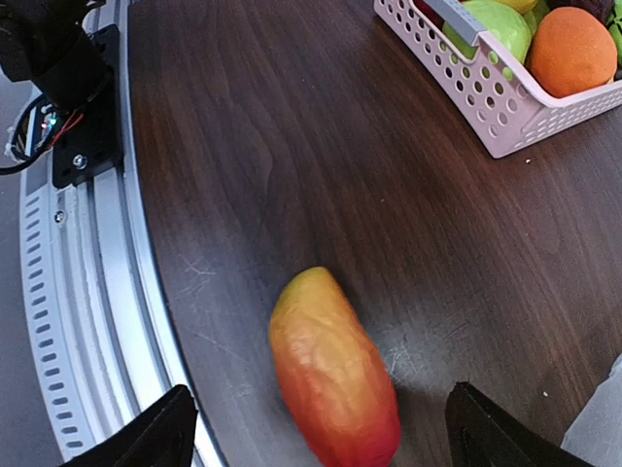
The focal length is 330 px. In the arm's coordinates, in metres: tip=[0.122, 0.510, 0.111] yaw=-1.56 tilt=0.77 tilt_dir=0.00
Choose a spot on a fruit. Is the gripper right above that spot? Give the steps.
Fruit: pixel (337, 389)
Where the gripper would land: (320, 392)
Error right in the picture ~ 0.007 m
Error up in the picture ~ 0.001 m
Picture right, in the arm's axes = (cos(yaw), sin(yaw)) = (cos(-1.56), sin(-1.56)) = (0.011, -1.000)
Picture up, in the arm's axes = (-sin(yaw), cos(yaw)) = (1.000, 0.011)
Move = error right * picture right + error up * picture up = 0.007 * (0.011, -1.000) + 0.001 * (1.000, 0.011) = (0.001, -0.007) m
Target = tip + move = (0.122, 0.510) + (0.001, -0.007) = (0.123, 0.503) m
Distance to move = sqrt(0.001**2 + (-0.007)**2) = 0.007 m
Lined up (within 0.02 m)? 0.007 < 0.02, so yes
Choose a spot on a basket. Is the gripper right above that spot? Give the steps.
Basket: pixel (510, 112)
Where the gripper would land: (320, 392)
Error right in the picture ~ 0.126 m
Error up in the picture ~ 0.151 m
Picture right, in the arm's axes = (cos(yaw), sin(yaw)) = (cos(-1.56), sin(-1.56)) = (0.011, -1.000)
Picture up, in the arm's axes = (-sin(yaw), cos(yaw)) = (1.000, 0.011)
Move = error right * picture right + error up * picture up = 0.126 * (0.011, -1.000) + 0.151 * (1.000, 0.011) = (0.152, -0.124) m
Target = tip + move = (0.122, 0.510) + (0.152, -0.124) = (0.274, 0.386) m
Distance to move = sqrt(0.152**2 + (-0.124)**2) = 0.196 m
Lined up (within 0.02 m)? 0.196 >= 0.02, so no
